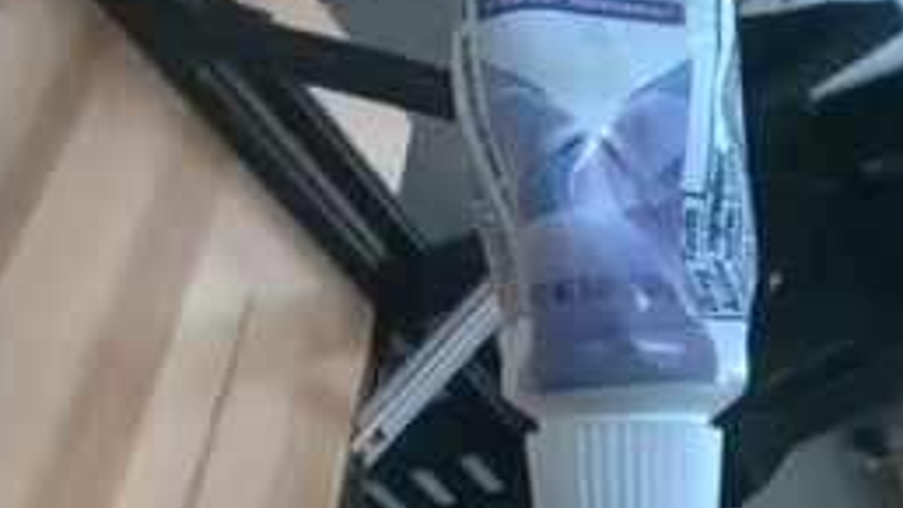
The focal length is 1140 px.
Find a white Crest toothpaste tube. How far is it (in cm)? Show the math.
Location: (600, 110)
Endpoints: (477, 178), (743, 178)
Size in the image = 743 − 477 = 266 px
Actual size ≈ 2.5 cm
Distance = focal length × actual size / size in the image = 1140 × 2.5 / 266 = 10.7 cm
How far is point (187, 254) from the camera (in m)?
0.579
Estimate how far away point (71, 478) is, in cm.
47.3
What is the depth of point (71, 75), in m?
0.538
